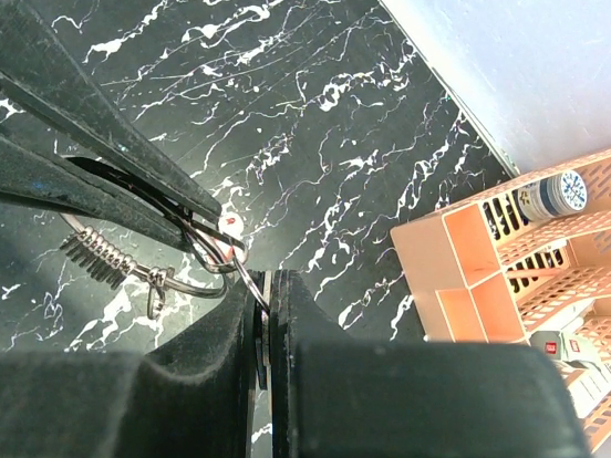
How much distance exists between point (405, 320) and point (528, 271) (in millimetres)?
235

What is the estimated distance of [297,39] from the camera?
20.67 inches

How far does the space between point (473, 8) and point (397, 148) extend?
0.692 feet

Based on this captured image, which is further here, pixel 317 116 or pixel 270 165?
pixel 317 116

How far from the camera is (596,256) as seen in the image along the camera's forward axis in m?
0.645

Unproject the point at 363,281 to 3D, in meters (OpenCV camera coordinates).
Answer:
(0.067, 0.061, 0.508)

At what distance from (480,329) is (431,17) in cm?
42.6

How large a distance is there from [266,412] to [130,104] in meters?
0.328

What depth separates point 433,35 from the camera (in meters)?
0.624

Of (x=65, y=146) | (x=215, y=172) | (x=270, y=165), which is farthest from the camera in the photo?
(x=270, y=165)

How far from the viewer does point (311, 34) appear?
0.537 meters

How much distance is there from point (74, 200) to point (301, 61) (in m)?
0.465

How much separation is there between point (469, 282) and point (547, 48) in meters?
0.325

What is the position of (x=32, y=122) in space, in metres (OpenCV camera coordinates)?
(-0.240, -0.094, 0.372)

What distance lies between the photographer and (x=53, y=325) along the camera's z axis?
1.161 ft

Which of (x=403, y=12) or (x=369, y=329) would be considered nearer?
(x=369, y=329)

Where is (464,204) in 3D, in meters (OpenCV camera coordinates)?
(0.187, -0.029, 0.518)

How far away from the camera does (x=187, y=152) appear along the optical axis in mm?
435

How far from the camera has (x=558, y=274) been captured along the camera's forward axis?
26.04 inches

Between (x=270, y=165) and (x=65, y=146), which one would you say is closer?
(x=65, y=146)

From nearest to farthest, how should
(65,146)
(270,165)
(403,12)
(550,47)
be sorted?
(65,146) → (270,165) → (550,47) → (403,12)

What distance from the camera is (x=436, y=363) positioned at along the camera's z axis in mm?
35

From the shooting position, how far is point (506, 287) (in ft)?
1.621
